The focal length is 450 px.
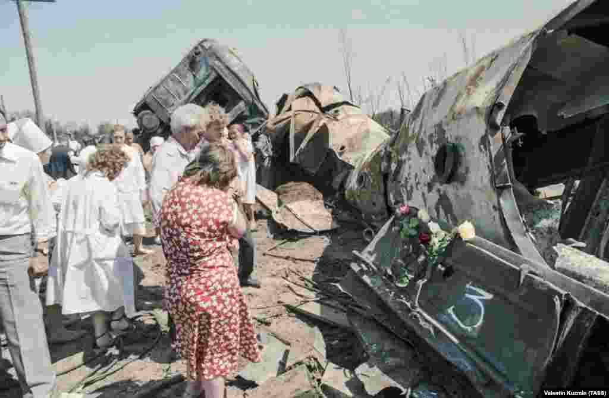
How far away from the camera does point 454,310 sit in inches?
106

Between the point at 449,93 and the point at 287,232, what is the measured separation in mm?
4359

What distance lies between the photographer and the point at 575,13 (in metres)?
2.49

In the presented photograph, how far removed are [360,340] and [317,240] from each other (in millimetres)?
3712

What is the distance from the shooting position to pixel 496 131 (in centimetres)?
278

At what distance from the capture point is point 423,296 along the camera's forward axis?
3.01m

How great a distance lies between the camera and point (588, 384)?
204 centimetres

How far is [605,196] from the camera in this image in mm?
3498

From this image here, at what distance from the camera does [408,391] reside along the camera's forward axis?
257 centimetres

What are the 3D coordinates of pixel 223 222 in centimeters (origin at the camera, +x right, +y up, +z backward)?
(-46, -13, -251)

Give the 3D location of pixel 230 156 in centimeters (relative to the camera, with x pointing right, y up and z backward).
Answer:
(-44, 25, -265)

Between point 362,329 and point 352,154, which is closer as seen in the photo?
point 362,329

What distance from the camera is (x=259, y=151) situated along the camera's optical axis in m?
10.3

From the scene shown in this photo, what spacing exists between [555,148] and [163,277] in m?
4.70

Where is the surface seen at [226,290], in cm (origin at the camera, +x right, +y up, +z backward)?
(-45, -53, -257)

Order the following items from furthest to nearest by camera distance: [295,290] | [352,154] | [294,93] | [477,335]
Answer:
[294,93] → [352,154] → [295,290] → [477,335]

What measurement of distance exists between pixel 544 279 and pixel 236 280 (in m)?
1.68

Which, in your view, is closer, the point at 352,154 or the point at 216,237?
the point at 216,237

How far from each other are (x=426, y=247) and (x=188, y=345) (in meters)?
1.74

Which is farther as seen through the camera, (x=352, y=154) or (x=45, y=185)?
(x=352, y=154)

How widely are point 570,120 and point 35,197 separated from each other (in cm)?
396

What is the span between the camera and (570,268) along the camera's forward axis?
91.4 inches

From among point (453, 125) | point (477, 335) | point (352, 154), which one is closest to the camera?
point (477, 335)
